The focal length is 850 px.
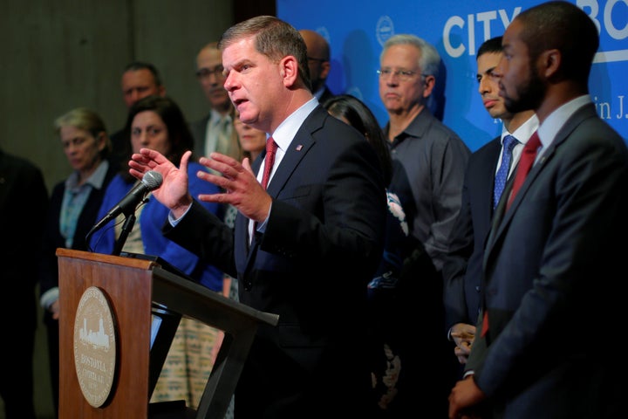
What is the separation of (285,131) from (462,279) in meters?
0.96

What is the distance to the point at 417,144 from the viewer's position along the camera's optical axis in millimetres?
3791

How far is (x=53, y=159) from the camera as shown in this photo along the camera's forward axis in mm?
6211

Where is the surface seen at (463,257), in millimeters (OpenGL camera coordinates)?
(567, -183, -3236)

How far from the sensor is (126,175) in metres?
4.23

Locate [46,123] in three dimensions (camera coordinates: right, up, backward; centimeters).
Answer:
(-193, 62, -615)

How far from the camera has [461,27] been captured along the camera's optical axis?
376cm

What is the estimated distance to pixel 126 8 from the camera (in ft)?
20.5

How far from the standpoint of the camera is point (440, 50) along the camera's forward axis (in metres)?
3.90

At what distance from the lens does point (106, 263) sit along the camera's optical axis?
7.19 feet

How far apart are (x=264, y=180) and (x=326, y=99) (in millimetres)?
1564

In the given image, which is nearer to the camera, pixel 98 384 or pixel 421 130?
pixel 98 384

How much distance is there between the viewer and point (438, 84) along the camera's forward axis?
154 inches

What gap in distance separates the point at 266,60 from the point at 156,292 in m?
0.86

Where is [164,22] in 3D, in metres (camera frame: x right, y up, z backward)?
(-1.10, 1.38, -6.29)

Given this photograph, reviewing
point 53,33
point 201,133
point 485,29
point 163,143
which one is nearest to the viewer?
point 485,29

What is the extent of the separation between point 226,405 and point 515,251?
849mm

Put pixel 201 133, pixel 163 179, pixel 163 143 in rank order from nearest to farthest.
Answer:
pixel 163 179
pixel 163 143
pixel 201 133

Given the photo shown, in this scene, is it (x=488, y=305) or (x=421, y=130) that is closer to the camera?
(x=488, y=305)

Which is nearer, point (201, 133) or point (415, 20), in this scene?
point (415, 20)

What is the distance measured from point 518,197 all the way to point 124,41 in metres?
4.79

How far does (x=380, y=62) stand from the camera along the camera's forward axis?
4031 millimetres

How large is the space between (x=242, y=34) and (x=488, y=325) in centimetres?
115
